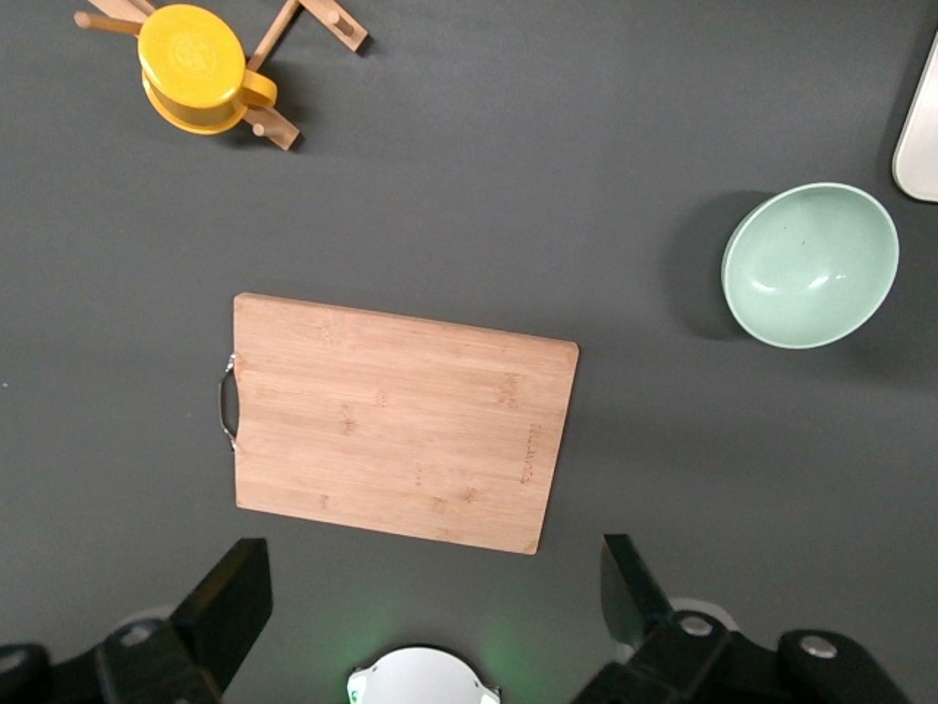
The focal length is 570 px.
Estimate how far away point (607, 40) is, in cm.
45.8
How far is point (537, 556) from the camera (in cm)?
62.2
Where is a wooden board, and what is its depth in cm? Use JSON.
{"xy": [392, 424], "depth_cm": 56.8}
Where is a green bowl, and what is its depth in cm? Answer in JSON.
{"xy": [812, 257], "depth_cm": 49.3}
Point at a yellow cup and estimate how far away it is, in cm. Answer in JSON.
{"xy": [200, 84], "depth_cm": 39.3}
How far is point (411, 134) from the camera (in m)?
0.491
